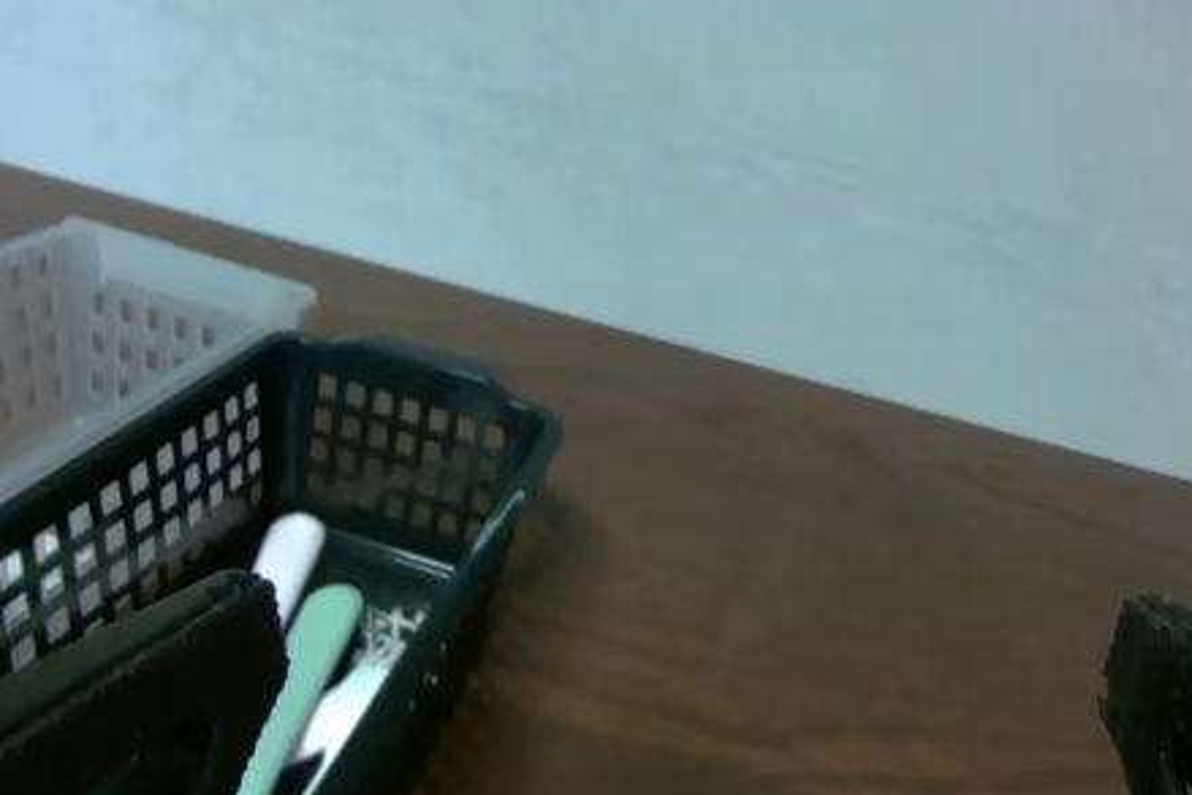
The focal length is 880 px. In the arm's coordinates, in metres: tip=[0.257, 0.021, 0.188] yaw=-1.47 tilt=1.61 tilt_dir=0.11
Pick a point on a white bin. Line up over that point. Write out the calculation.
White bin: at (4, 351)
Where the gripper would land: below the picture
Error right in the picture ≈ -0.280 m
Error up in the picture ≈ 0.267 m
Picture right, in the arm's axes = (cos(yaw), sin(yaw)) = (cos(-1.47), sin(-1.47)) = (0.101, -0.995)
Picture up, in the arm's axes = (-sin(yaw), cos(yaw)) = (0.995, 0.101)
Move = error right × picture right + error up × picture up = -0.280 × (0.101, -0.995) + 0.267 × (0.995, 0.101) = (0.237, 0.306) m
Goal = tip + move = (0.257, 0.021) + (0.237, 0.306) = (0.494, 0.327) m
Length of the move = √(0.237² + 0.306²) = 0.387 m
Lined up before the move (within 0.02 m)? 0.387 ≥ 0.02, so no
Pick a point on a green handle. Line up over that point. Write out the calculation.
Green handle: at (319, 638)
Where the gripper would land: below the picture
Error right in the picture ≈ -0.111 m
Error up in the picture ≈ 0.188 m
Picture right, in the arm's axes = (cos(yaw), sin(yaw)) = (cos(-1.47), sin(-1.47)) = (0.101, -0.995)
Picture up, in the arm's axes = (-sin(yaw), cos(yaw)) = (0.995, 0.101)
Move = error right × picture right + error up × picture up = -0.111 × (0.101, -0.995) + 0.188 × (0.995, 0.101) = (0.176, 0.129) m
Goal = tip + move = (0.257, 0.021) + (0.176, 0.129) = (0.433, 0.150) m
Length of the move = √(0.176² + 0.129²) = 0.218 m
Lined up before the move (within 0.02 m)? 0.218 ≥ 0.02, so no
